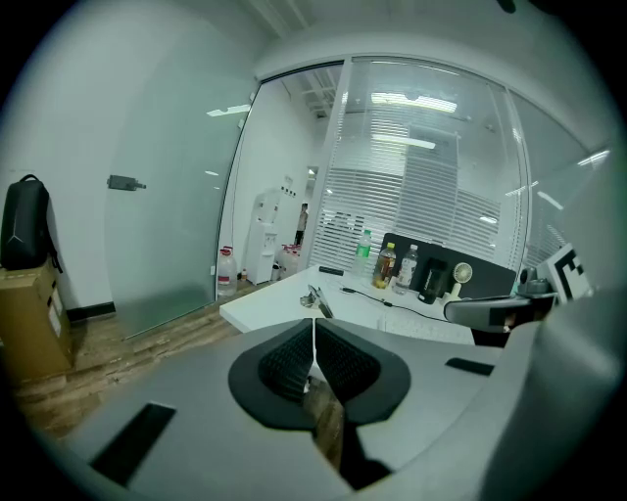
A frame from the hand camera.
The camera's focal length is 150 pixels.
Which of point (209, 224) or point (352, 197) is the shorter distance from the camera? -> point (352, 197)
Please compare point (194, 225) and point (315, 217) and say which is nearer to the camera. -> point (315, 217)
What is the direct line distance between point (216, 316) and point (352, 197)? Answer in centimeters. Round it. Digits only. -> 147
